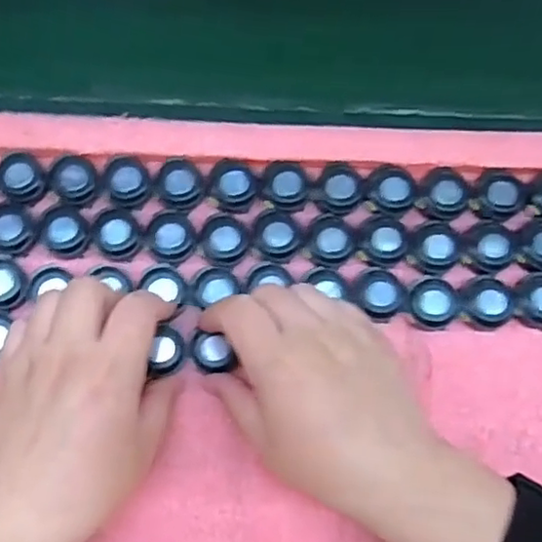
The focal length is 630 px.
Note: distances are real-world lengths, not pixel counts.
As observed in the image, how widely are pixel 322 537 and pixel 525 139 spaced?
0.884 feet

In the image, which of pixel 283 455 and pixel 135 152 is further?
pixel 135 152

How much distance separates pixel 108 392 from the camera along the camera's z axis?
0.268 m

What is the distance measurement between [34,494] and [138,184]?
0.607 feet

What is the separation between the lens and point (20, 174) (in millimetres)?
356

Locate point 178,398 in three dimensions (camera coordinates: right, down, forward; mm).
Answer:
(-53, 73, 352)

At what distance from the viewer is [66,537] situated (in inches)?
10.31

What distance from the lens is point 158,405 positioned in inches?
12.30

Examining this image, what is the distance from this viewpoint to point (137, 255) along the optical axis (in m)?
0.364

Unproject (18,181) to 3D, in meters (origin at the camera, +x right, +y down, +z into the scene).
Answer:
(-0.144, -0.050, 0.353)

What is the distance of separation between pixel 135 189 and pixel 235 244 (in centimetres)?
6.6

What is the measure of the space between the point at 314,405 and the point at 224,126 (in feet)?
0.582

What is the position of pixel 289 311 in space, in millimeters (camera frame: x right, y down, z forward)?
(7, 20, 312)

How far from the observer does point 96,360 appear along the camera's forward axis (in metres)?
0.270

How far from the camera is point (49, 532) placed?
0.257 m

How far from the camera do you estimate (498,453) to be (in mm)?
363

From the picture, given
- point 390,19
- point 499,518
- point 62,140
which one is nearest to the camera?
point 499,518

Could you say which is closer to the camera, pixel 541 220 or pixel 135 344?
pixel 135 344

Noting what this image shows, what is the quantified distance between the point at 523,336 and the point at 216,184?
0.200 metres

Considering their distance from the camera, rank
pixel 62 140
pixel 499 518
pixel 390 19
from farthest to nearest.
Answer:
pixel 390 19, pixel 62 140, pixel 499 518

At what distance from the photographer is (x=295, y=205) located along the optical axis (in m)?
0.379

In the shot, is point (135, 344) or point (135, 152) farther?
point (135, 152)
